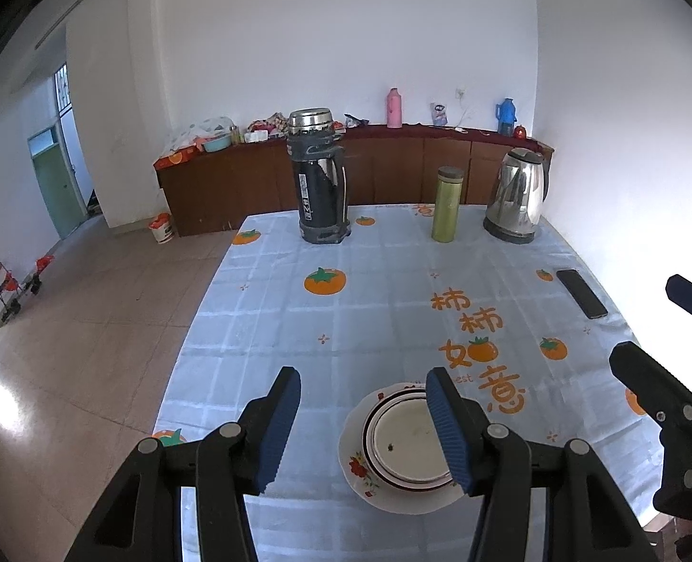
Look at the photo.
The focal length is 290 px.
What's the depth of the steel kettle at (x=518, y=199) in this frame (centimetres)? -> 65.6 cm
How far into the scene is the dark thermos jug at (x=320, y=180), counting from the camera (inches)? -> 25.3 in
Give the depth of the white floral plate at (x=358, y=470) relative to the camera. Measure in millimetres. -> 293 mm
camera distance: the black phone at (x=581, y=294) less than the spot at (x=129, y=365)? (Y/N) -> Y
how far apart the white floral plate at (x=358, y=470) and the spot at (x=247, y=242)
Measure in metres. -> 0.663 m
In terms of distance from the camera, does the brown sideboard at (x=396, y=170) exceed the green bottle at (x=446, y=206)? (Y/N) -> Y
